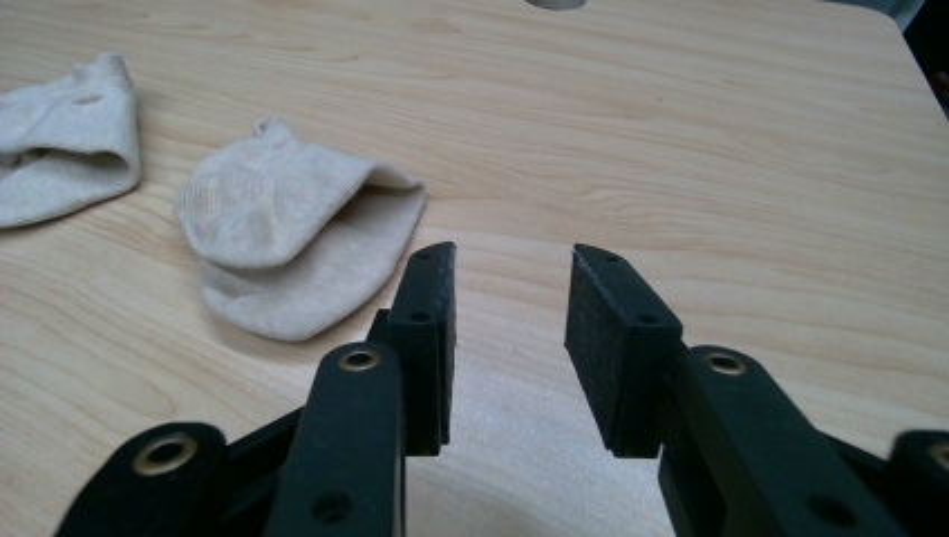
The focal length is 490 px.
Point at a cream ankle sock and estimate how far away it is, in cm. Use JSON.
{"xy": [298, 215], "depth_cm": 17.9}
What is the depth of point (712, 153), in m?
0.25
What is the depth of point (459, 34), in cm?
33.1
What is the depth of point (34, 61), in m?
0.29
